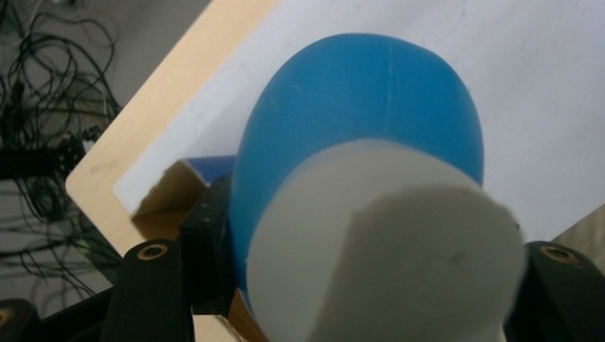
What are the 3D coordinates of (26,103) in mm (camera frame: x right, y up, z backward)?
(-1135, 279, -1265)

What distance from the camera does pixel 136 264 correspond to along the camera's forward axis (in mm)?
68

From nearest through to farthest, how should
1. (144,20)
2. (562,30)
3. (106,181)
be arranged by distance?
(562,30)
(106,181)
(144,20)

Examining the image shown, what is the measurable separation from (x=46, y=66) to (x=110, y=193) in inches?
43.17

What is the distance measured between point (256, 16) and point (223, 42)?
2.38 inches

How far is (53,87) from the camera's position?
1237mm

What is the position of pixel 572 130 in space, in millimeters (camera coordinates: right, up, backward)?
(356, 53, -401)

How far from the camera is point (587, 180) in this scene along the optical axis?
40.6 cm

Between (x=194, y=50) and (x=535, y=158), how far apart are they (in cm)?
50.5

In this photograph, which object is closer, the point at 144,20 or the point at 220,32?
the point at 220,32

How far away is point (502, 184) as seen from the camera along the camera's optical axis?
423 mm

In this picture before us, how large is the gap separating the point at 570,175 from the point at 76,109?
5.022ft

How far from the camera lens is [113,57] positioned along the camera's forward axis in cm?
117.9

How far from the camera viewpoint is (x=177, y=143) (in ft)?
1.587

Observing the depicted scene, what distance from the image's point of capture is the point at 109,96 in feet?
3.950

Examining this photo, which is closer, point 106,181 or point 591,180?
point 591,180

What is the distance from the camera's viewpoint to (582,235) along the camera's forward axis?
0.421m

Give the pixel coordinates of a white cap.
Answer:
[385, 250]
